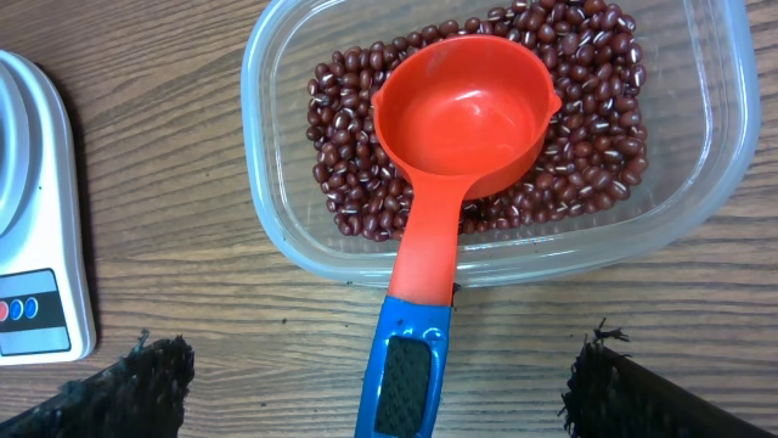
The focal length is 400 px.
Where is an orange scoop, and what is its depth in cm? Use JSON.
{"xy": [466, 102], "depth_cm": 16.9}
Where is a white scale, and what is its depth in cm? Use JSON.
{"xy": [46, 323], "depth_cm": 25.5}
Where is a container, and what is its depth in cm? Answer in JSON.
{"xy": [700, 90], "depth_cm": 11.5}
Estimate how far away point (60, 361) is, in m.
0.258
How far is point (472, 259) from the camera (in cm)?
12.5
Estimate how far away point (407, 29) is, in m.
0.207
